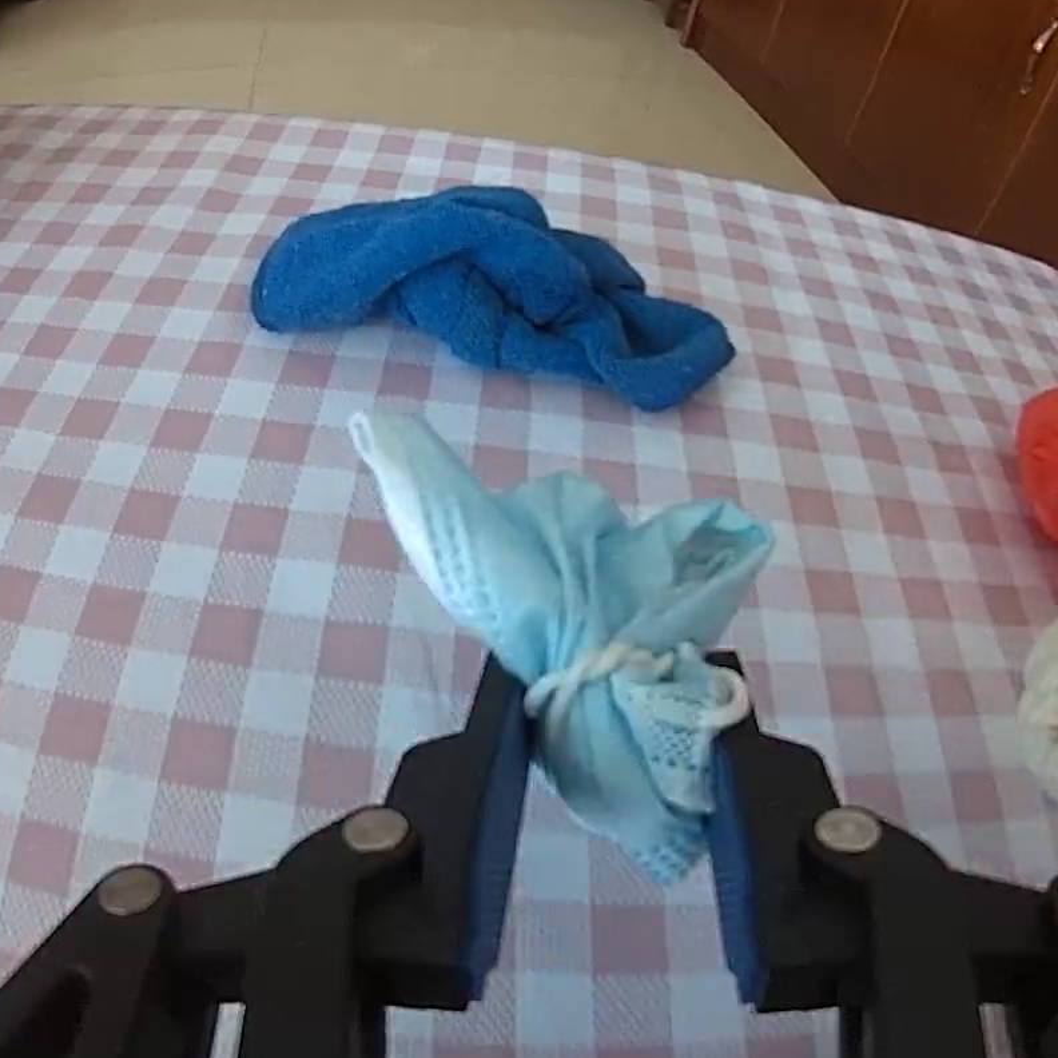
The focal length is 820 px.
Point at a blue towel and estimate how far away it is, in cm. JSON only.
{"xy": [470, 266], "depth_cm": 21.1}
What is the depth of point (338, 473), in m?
0.20
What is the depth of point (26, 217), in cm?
24.1
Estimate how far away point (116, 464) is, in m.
0.18
